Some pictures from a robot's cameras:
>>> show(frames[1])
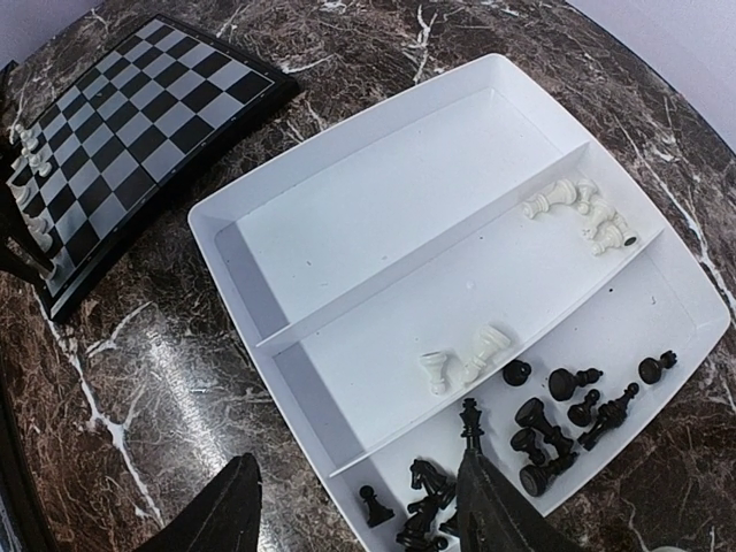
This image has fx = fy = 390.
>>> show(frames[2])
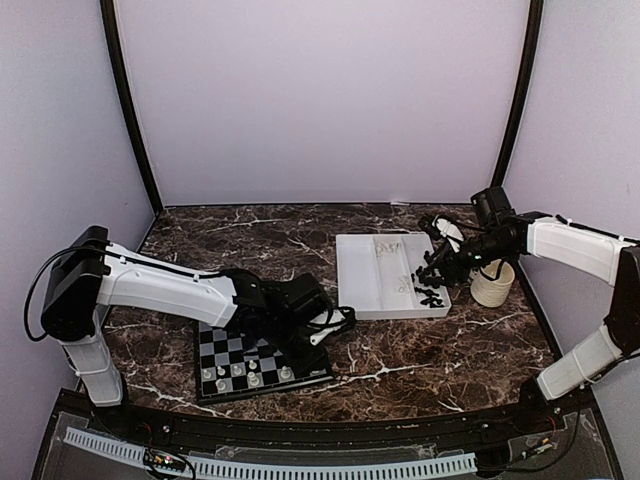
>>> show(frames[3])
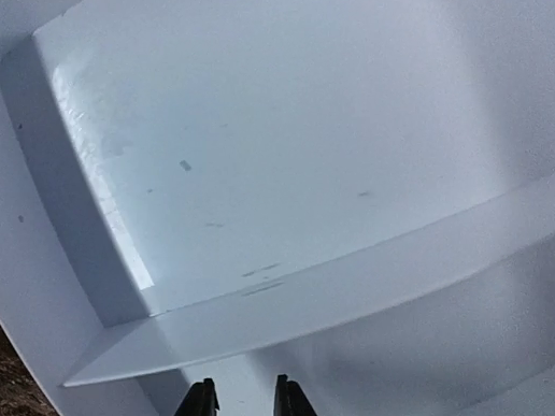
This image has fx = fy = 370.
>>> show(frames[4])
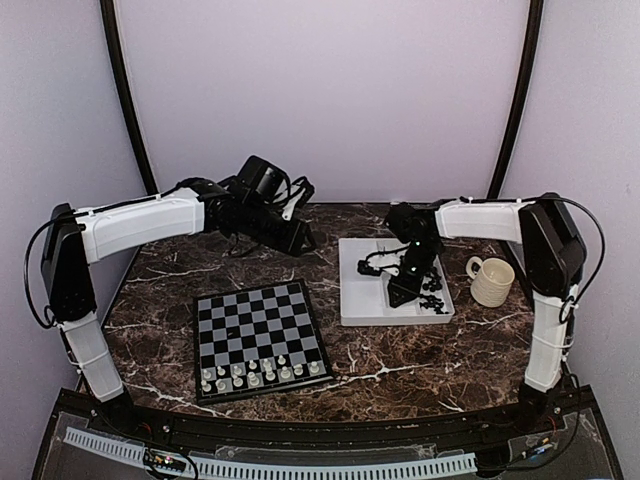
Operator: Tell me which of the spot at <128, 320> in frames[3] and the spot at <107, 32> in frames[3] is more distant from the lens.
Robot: the spot at <128, 320> in frames[3]
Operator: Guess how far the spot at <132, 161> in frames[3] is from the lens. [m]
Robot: 0.097 m
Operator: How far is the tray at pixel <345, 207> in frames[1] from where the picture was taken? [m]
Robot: 0.266 m
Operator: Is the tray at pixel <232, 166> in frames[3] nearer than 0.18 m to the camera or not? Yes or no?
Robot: yes
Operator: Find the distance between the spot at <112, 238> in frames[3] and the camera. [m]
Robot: 0.103 m
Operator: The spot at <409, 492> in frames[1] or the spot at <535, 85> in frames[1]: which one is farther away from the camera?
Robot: the spot at <535, 85> in frames[1]
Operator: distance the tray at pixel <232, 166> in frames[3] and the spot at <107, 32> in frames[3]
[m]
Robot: 0.053 m
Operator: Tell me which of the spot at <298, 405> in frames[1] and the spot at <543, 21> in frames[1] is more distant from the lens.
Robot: the spot at <543, 21> in frames[1]
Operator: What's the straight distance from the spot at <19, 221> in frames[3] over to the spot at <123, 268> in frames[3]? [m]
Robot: 0.035 m
